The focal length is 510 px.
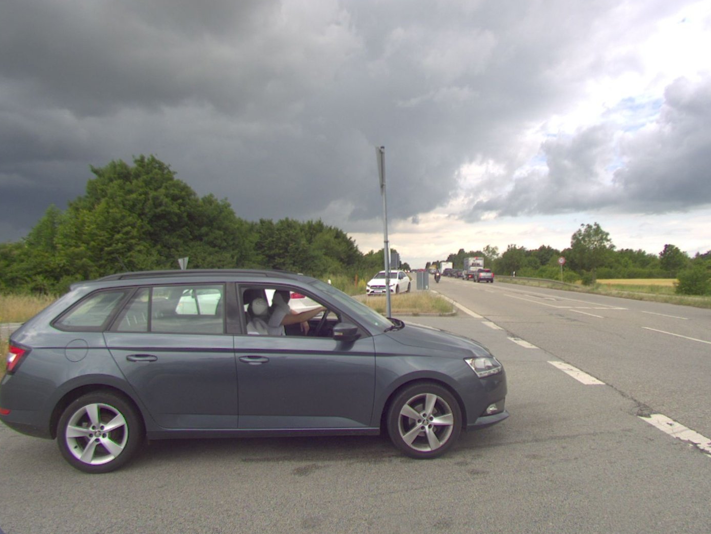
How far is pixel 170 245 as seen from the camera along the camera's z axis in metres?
35.1

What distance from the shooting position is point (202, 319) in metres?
5.23

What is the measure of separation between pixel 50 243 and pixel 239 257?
11752 mm

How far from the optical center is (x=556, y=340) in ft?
34.4

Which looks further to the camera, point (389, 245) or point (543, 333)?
point (543, 333)

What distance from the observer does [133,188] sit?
34828 mm

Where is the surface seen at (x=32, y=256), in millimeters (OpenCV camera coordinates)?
(-18765, -594, 30407)

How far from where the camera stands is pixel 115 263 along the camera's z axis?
32013mm

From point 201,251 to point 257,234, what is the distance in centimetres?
944

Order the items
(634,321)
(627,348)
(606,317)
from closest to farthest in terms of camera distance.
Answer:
(627,348) → (634,321) → (606,317)

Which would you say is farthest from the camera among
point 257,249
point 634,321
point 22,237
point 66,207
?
point 257,249

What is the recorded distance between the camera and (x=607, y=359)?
26.8 ft

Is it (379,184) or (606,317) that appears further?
(606,317)

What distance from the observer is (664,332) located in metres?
12.1

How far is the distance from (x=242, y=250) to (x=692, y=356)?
33.5 m

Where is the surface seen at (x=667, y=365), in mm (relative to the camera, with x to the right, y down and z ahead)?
(4824, 1478, 7672)

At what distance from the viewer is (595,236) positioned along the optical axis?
50778 mm

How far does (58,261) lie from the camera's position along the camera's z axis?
3010 cm

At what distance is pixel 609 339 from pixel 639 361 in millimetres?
2784

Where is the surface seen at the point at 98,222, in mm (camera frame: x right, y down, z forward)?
(-15721, -2658, 31801)

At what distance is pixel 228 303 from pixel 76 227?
1285 inches

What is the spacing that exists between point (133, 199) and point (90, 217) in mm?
2751

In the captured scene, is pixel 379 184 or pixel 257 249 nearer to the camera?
pixel 379 184
